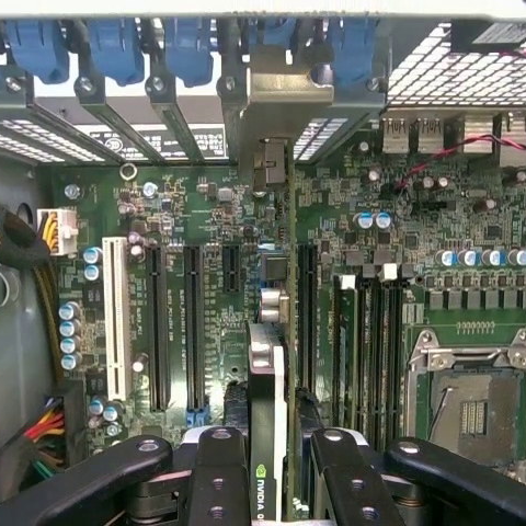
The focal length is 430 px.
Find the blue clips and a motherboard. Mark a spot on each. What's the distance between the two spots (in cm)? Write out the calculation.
Blue clips: pixel (118, 49), depth ~ 10.8 cm
Motherboard: pixel (358, 209), depth ~ 23.4 cm
Difference in the image plane ~ 9.6 cm
Depth difference = 23.4 - 10.8 = 12.6 cm
Total distance = sqrt(difference in the image plane**2 + depth difference**2) = sqrt(9.6**2 + 12.6**2) = 15.8 cm
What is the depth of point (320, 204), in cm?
23.4
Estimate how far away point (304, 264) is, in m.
0.230
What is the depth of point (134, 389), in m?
0.239
